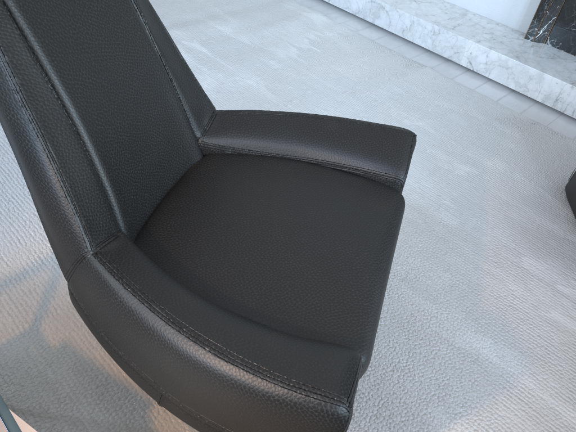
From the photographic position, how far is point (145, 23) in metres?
1.06

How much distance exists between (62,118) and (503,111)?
2042 millimetres

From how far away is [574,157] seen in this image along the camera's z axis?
6.89 ft

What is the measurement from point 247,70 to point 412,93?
78 centimetres

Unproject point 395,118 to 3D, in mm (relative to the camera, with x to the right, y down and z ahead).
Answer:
(467, -336, 2171)

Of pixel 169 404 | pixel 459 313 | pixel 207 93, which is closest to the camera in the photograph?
pixel 169 404

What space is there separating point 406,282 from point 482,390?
0.35 m

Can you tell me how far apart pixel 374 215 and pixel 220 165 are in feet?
1.31

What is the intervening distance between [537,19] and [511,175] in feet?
3.60

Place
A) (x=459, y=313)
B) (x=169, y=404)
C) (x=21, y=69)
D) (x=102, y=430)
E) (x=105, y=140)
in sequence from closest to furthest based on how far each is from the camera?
1. (x=21, y=69)
2. (x=169, y=404)
3. (x=105, y=140)
4. (x=102, y=430)
5. (x=459, y=313)

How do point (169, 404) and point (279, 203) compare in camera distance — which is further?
point (279, 203)

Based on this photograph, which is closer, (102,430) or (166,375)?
(166,375)

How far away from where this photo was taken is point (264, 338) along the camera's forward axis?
0.81 metres

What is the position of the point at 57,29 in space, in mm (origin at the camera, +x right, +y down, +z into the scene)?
(-396, -286, 857)

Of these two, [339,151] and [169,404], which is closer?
[169,404]

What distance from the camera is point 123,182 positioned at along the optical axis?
998 millimetres

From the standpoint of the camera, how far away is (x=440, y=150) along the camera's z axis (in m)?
2.03

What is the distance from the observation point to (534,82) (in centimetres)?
239

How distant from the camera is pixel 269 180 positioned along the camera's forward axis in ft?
3.94

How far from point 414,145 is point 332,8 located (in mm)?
2057

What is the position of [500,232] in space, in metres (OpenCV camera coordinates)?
(0.73, 0.12, 1.70)

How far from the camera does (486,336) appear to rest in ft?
4.46

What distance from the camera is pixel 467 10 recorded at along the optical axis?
285cm
